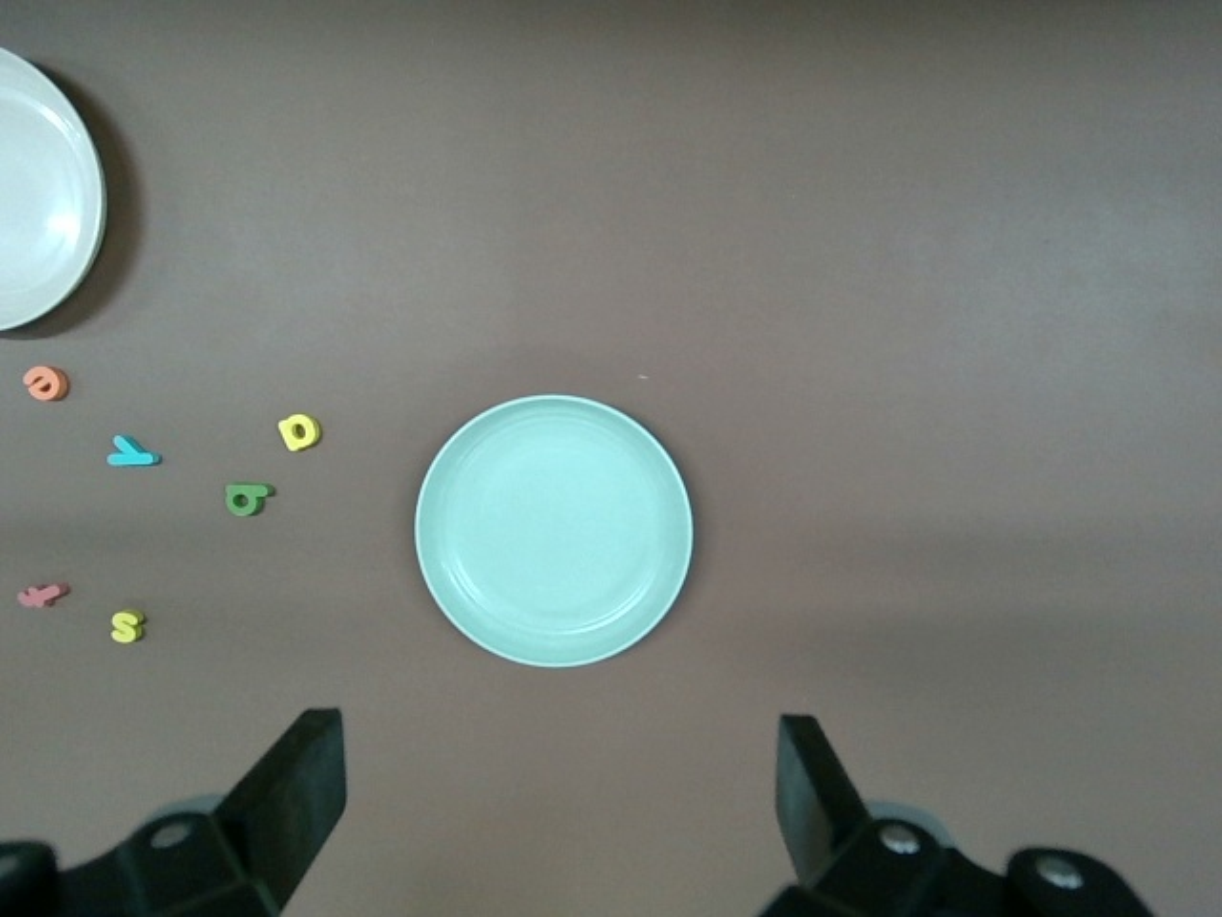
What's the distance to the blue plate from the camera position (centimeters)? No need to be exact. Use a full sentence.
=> Seen from the camera, the blue plate lies at a depth of 55cm.
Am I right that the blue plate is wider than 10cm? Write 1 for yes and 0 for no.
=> 1
